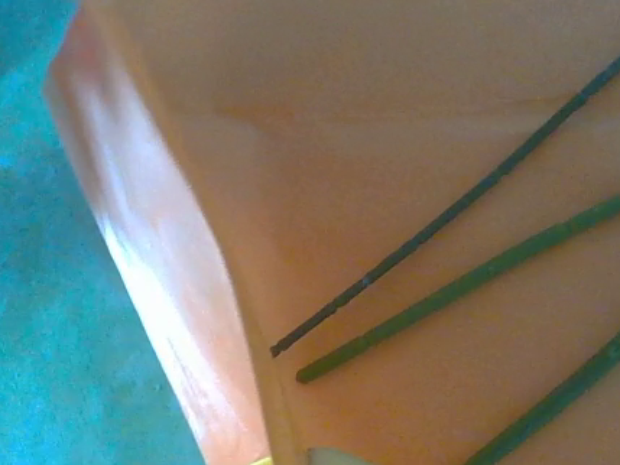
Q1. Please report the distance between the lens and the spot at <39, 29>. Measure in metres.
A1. 0.365 metres

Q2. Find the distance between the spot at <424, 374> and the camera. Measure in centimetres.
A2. 19.1 centimetres

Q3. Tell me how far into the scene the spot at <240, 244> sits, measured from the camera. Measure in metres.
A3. 0.242 metres

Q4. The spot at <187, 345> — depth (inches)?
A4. 9.2 inches

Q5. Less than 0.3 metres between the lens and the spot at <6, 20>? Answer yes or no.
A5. No

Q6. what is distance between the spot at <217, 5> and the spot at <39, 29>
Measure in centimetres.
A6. 15.0 centimetres

